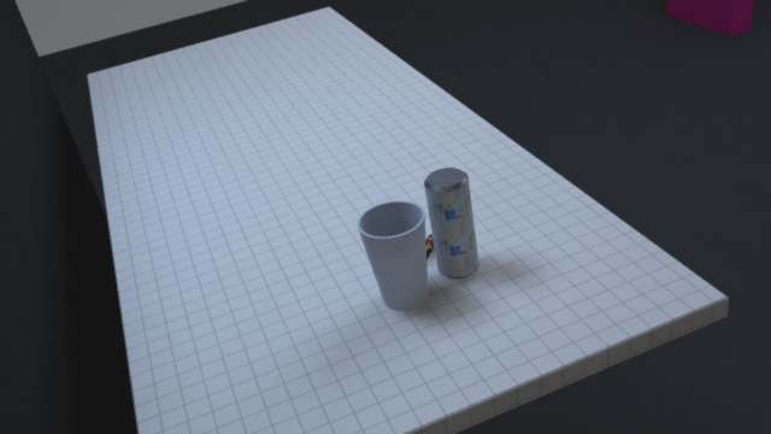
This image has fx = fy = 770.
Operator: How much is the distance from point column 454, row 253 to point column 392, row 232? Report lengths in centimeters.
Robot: 8
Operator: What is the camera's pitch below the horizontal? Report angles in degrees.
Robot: 31
